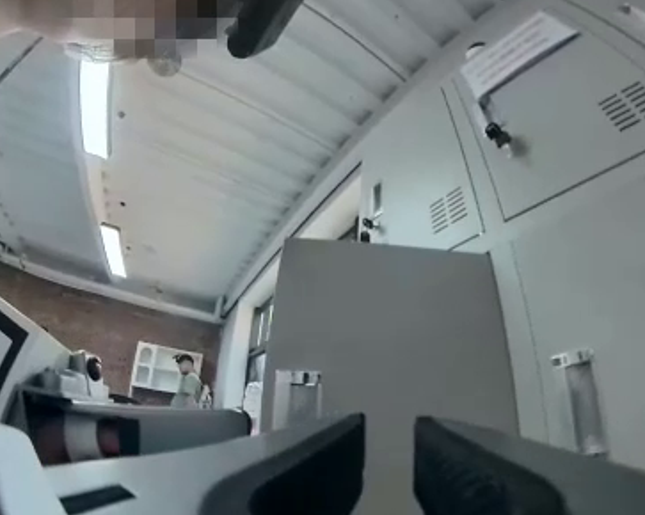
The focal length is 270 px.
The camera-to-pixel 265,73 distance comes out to 60.0 in.
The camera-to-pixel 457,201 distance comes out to 14.4 in.
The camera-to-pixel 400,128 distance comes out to 23.6 in.
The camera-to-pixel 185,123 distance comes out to 72.5 in.
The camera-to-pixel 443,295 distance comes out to 10.4 in.
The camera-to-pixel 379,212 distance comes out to 21.8 in.
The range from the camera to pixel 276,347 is 9.7 in.
